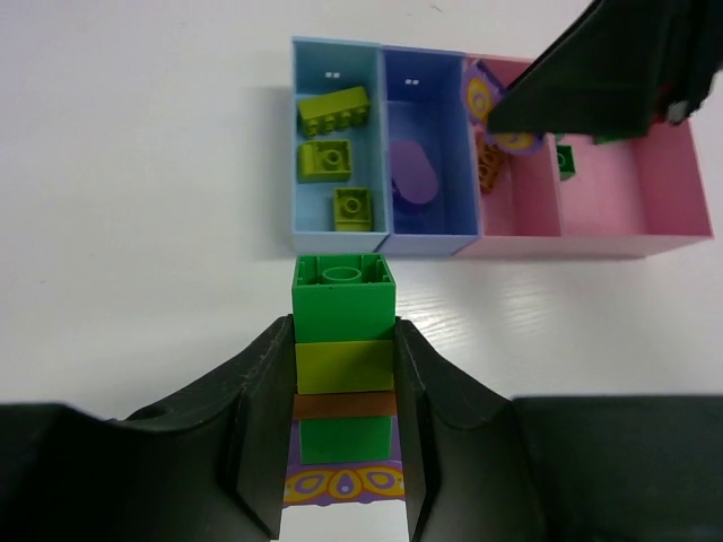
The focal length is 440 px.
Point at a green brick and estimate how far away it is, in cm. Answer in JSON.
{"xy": [345, 293], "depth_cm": 13.2}
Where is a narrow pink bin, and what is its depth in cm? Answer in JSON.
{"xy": [634, 200], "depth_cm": 46.5}
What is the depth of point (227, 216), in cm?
39.2
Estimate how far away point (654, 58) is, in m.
0.20
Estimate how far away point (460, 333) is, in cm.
40.7
